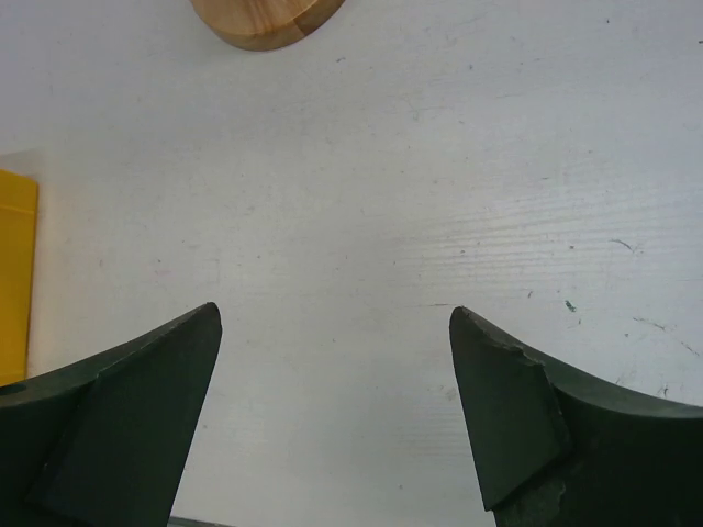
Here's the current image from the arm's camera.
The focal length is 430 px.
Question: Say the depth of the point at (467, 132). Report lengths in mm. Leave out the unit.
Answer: 278

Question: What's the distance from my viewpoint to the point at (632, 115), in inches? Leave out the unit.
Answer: 9.7

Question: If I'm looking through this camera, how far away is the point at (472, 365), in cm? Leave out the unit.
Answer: 12.6

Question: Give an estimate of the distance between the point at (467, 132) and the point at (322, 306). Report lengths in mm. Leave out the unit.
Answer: 152

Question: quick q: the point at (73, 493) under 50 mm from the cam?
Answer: No.

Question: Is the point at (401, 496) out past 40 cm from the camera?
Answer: No.

